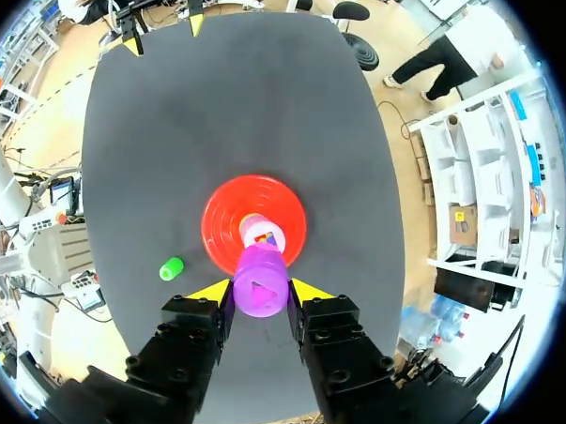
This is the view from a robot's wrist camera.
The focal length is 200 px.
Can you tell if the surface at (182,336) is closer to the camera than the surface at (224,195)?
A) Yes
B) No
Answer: A
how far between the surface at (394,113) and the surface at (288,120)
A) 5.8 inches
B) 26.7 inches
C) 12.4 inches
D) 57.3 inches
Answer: D
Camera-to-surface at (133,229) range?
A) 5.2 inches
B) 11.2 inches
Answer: B
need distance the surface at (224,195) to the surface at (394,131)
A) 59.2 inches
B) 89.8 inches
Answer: A
